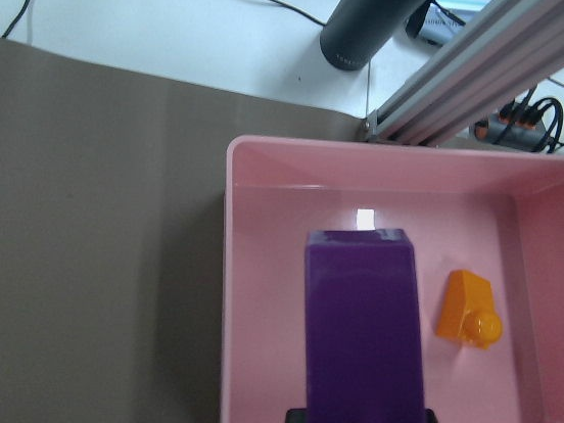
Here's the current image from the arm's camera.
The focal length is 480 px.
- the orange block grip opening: 55 mm
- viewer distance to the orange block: 415 mm
